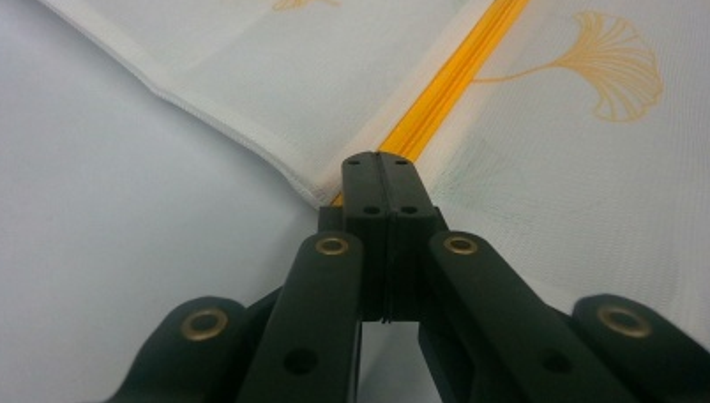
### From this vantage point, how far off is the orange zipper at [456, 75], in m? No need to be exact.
0.14m

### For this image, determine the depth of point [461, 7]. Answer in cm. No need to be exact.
16cm

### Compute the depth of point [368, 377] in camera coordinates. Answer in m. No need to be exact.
0.09m

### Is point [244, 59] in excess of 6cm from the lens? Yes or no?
Yes

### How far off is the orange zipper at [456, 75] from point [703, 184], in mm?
92mm

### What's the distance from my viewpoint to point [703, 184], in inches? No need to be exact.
5in

